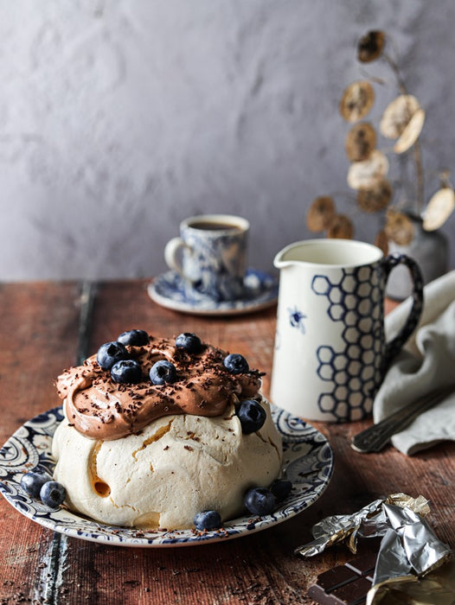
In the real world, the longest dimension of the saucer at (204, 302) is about 5 inches.
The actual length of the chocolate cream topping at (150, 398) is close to 5 inches.
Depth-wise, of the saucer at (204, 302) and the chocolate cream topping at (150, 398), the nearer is the chocolate cream topping.
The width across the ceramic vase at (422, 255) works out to 2 inches.
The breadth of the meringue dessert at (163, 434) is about 5 inches.
